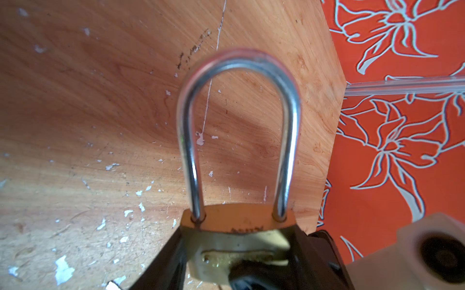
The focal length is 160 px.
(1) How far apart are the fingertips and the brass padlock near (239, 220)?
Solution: 0.020 meters
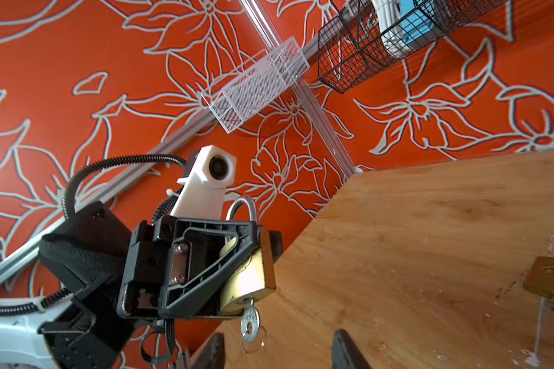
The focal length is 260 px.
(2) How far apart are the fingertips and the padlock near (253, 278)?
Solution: 0.058 meters
